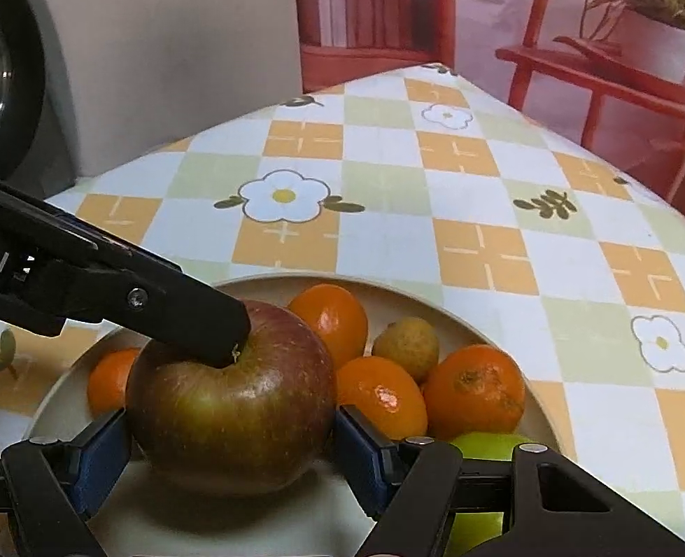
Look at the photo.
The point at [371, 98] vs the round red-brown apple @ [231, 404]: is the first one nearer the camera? no
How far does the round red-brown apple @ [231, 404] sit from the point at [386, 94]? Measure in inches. Approximately 15 inches.
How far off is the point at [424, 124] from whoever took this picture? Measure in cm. The camera is 39 centimeters from the point at [424, 124].
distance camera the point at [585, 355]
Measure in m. Depth: 0.24 meters.
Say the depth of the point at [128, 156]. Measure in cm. 119 centimeters from the camera.
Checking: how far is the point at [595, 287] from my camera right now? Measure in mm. It's about 273 millimeters away.
